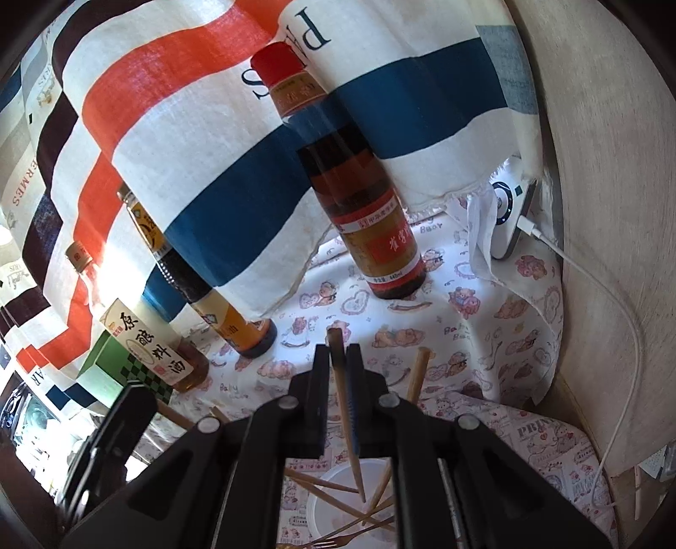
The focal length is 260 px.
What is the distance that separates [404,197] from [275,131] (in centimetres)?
12.1

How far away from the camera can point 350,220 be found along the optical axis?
0.20 meters

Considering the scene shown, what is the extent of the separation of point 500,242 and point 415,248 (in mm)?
83

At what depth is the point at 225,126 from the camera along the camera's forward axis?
15.2 centimetres

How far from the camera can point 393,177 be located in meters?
0.18

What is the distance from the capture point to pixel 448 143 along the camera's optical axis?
149mm

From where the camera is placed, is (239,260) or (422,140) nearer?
(422,140)

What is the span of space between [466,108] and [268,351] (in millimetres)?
309

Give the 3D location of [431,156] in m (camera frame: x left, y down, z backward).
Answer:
(-0.067, -0.090, -0.156)

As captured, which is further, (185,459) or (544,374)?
(544,374)

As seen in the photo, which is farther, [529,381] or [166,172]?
[529,381]

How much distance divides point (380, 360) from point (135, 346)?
29.6 centimetres

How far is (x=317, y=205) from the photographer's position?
0.23m

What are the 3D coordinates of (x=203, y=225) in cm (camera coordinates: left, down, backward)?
(9.2, -4.1, -15.9)

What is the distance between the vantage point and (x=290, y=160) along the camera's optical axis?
199mm

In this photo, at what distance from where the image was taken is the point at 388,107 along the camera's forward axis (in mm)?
138

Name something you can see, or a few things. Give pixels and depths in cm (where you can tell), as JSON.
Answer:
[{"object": "fork", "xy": [338, 541]}, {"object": "white cup", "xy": [329, 515]}, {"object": "tabletop", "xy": [465, 304], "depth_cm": 20.4}]

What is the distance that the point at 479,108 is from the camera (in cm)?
14.7
